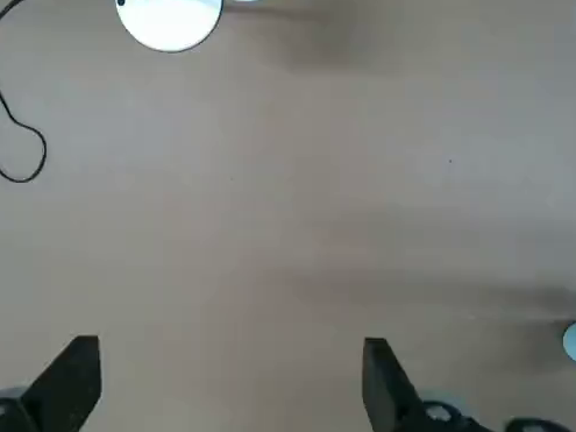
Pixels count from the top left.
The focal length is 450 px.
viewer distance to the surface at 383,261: 0.640 metres
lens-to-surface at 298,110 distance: 0.611 metres
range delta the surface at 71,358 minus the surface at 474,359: -0.544 metres
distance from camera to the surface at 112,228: 0.605 metres
